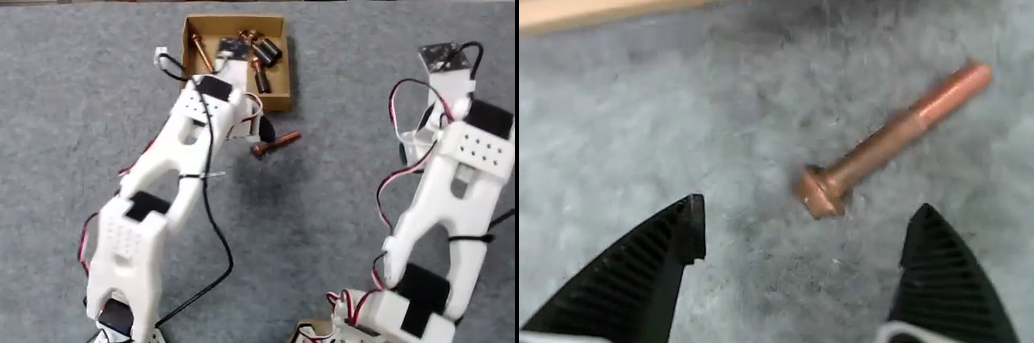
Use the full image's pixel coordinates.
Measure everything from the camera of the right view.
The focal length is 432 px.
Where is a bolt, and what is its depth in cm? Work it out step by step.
Position in the image: (886, 142)
Edge pixels: (803, 202), (987, 85)
Apparent size = √((987 − 803)² + (202 − 85)²) = 218 px
Actual size ≈ 7.1 cm
Distance from the camera = focal length × actual size / apparent size = 432 × 7.1 / 218 = 14.1 cm
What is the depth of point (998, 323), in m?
0.081
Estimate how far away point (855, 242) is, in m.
0.151
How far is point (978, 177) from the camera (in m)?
0.148
